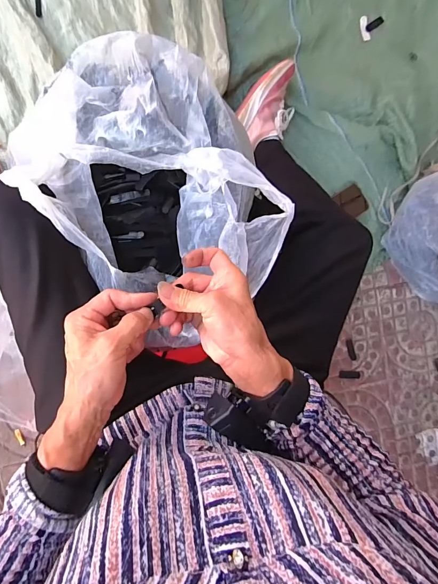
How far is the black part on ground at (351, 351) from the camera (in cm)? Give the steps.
Endpoints: (348, 338), (354, 361)
Physical size ≈ 6.1 cm
Size in pixels = √((354 - 348)² + (361 - 338)²) = 24 px
Focal length ≈ 330 px
Distance = focal length · physical size / size in pixels = 330 · 6.1 / 24 = 83.9 cm
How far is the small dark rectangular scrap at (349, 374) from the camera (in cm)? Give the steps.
Endpoints: (338, 374), (361, 374)
Physical size ≈ 6.0 cm
Size in pixels = 361 - 338 = 23 px
Distance = focal length · physical size / size in pixels = 330 · 6.0 / 23 = 86.1 cm
